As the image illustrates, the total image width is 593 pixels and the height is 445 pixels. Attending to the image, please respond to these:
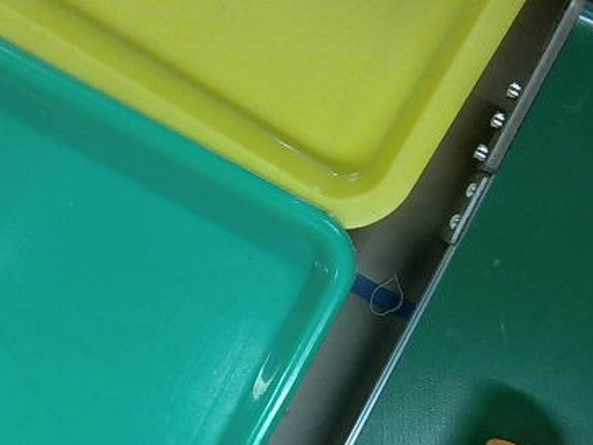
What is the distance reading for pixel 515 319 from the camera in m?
0.311

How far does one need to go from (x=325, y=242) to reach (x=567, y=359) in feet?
0.397

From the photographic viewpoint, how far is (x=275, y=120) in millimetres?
383

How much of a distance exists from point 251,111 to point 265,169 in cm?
4.0

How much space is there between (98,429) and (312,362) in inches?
4.72

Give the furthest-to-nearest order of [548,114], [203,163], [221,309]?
[221,309]
[203,163]
[548,114]

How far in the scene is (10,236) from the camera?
40.2cm

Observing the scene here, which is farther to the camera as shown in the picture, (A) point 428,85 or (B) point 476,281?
(A) point 428,85

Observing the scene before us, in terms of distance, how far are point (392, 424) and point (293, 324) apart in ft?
0.273

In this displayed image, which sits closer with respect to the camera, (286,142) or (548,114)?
(548,114)

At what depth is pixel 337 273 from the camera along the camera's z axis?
0.354 meters

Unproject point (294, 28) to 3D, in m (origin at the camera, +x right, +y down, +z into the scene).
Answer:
(0.000, -0.094, 0.378)

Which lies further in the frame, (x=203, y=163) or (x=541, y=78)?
(x=203, y=163)

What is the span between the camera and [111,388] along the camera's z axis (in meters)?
0.403

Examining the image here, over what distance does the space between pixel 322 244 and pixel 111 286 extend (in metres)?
0.117

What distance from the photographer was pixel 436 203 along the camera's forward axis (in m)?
0.379

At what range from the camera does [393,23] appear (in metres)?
0.373

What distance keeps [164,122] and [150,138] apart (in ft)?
0.033

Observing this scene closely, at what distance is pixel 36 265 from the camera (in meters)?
0.402

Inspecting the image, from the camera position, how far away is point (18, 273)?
0.403m

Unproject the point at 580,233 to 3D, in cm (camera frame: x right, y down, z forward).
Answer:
(11.8, 0.4, 30.5)

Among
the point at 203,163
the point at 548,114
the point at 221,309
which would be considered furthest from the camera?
the point at 221,309

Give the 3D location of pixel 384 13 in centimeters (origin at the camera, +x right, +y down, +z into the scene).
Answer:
(4.3, -10.1, 37.3)
